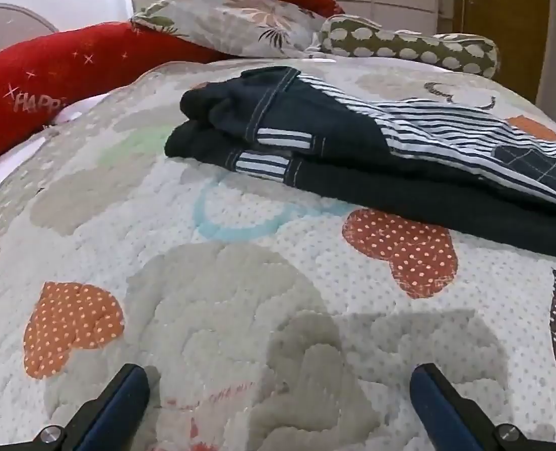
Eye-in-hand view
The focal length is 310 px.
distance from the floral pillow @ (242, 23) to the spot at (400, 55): 0.34 metres
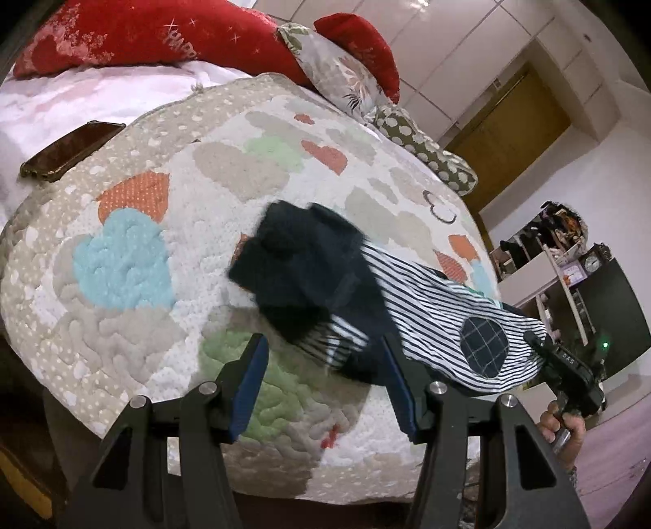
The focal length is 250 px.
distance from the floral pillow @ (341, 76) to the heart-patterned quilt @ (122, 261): 0.73 metres
